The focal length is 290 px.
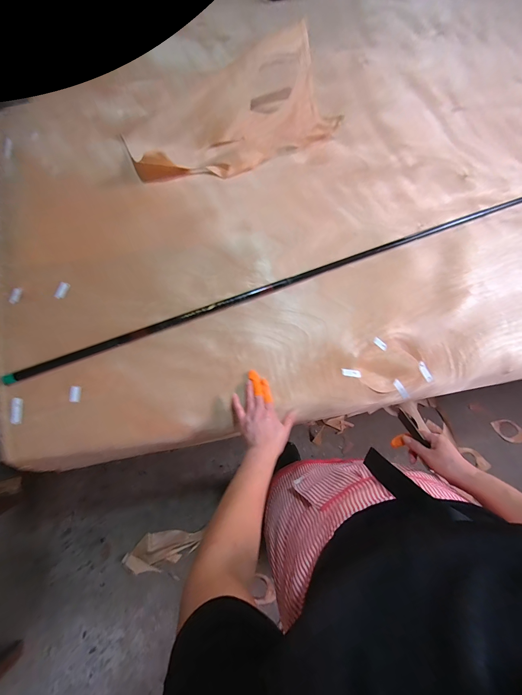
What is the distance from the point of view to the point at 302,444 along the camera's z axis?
1.268 m

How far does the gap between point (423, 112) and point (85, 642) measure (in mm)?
2082

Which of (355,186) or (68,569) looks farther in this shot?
(68,569)

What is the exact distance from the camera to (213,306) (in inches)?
24.43

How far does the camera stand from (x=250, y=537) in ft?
1.219

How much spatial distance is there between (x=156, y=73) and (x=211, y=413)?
40.56 inches

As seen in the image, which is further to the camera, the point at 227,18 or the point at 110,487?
the point at 110,487

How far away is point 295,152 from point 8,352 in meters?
0.833

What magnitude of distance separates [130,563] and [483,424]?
1.563 meters

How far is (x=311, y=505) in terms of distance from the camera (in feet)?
1.548

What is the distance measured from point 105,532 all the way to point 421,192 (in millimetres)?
1608

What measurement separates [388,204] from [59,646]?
1811mm

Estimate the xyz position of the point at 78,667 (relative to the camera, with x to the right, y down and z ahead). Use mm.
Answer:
(-653, 1145, 1038)

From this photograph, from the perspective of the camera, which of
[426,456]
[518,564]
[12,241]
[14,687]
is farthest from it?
[14,687]

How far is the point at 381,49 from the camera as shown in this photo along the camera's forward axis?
94.1 cm

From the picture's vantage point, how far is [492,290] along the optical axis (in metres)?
0.660

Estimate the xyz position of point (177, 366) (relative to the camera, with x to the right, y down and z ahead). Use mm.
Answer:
(-172, 39, 599)

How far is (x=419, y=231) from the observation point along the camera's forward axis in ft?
2.311

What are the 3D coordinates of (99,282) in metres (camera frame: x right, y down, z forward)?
(-0.359, -0.145, 0.646)

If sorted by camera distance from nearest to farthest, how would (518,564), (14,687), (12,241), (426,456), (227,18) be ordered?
(518,564)
(426,456)
(12,241)
(227,18)
(14,687)

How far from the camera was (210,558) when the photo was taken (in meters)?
0.325

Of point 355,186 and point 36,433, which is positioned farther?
point 355,186

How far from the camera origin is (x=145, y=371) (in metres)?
0.592
